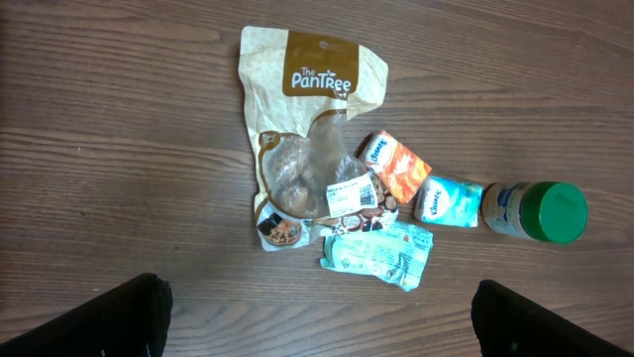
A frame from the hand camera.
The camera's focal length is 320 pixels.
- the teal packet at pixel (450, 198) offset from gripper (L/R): Right: 14.9 cm.
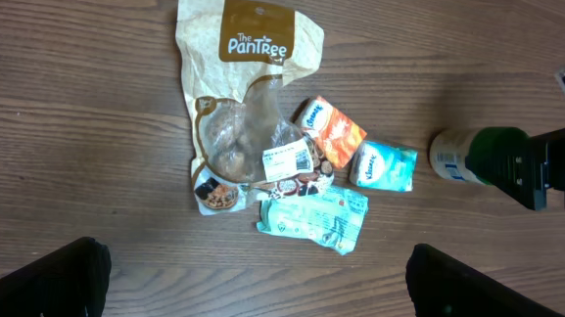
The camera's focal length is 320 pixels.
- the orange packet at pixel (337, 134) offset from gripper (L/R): Right: 9.1 cm.
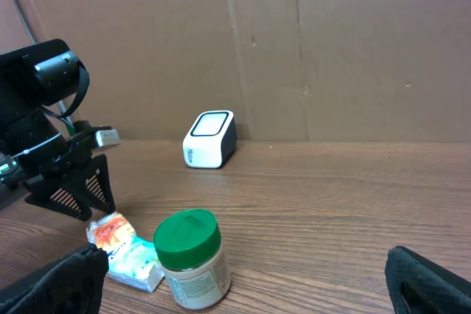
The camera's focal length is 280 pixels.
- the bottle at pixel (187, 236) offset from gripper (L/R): Left: 6.3 cm.
